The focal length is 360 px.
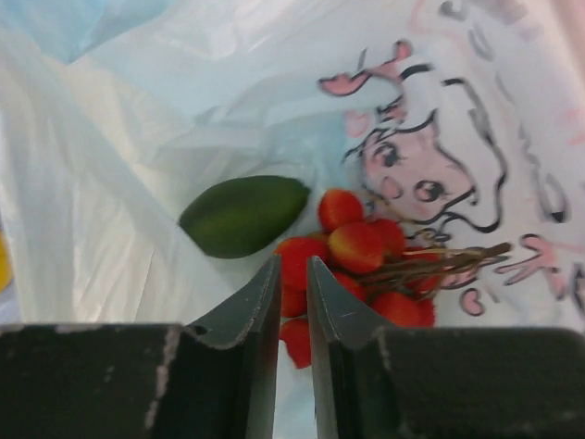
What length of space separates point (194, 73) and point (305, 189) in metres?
0.136

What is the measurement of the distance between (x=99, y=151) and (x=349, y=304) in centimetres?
27.8

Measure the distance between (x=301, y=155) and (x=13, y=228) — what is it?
0.233 m

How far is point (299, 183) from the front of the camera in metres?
0.309

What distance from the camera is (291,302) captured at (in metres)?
0.264

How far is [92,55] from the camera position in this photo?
0.986 ft

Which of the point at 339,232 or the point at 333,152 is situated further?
the point at 333,152

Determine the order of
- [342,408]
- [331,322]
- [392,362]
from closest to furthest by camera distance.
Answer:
[392,362]
[342,408]
[331,322]

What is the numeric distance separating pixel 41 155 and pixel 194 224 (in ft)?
0.441

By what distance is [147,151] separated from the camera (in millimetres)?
305

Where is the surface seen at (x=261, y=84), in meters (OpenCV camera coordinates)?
(-0.028, -0.118, 0.321)

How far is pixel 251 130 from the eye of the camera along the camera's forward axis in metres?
0.319

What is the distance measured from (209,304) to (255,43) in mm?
228

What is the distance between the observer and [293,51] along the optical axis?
1.067 feet

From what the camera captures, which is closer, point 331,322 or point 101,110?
point 331,322

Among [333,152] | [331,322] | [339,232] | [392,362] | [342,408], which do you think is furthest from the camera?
[333,152]

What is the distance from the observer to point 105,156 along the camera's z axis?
30.0 cm

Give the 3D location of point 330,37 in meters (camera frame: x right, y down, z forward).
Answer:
(0.034, -0.164, 0.330)

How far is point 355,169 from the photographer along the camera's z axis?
0.319 m

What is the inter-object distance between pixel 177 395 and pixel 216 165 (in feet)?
0.953

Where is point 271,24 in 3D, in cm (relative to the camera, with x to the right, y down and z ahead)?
(-1.9, -17.2, 32.3)

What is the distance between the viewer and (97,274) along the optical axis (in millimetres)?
298

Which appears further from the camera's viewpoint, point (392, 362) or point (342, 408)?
point (342, 408)
